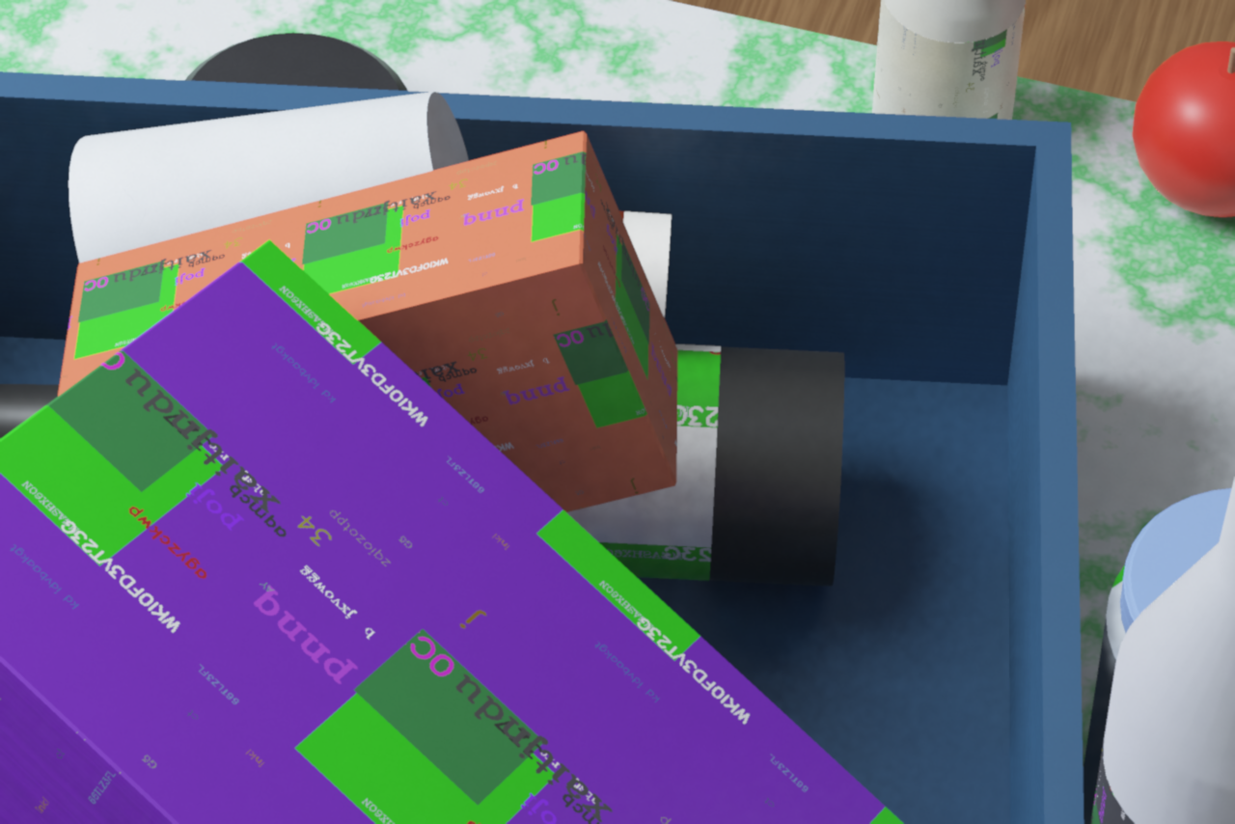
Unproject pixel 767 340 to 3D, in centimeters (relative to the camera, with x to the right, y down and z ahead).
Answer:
(5.1, -2.4, 167.9)

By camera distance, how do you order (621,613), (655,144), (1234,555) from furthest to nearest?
(655,144), (621,613), (1234,555)

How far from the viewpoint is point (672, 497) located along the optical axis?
1.58 meters

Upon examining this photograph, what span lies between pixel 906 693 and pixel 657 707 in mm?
224

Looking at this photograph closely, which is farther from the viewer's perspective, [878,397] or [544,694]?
[878,397]

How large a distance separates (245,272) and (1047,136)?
0.31 m

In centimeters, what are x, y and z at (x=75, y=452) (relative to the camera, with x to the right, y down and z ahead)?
(-14.7, 1.1, 134.9)

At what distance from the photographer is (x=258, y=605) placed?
1346 millimetres

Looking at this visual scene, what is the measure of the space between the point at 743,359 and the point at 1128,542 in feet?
0.50

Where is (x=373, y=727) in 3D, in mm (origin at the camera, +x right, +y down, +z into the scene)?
(-66, 85, 1338)

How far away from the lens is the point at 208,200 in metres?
1.54

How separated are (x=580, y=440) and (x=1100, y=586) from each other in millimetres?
230

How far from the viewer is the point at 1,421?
1604 millimetres

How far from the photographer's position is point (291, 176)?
1.54 metres

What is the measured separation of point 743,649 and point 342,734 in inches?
11.97

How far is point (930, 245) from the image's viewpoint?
1640 millimetres

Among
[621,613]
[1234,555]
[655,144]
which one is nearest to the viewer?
[1234,555]

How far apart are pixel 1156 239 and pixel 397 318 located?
0.38 meters

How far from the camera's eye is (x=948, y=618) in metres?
1.62

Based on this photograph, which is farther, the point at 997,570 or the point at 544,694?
the point at 997,570

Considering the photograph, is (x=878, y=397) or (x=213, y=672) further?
(x=878, y=397)

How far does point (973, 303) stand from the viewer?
1660mm

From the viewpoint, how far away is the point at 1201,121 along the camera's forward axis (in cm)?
170.8
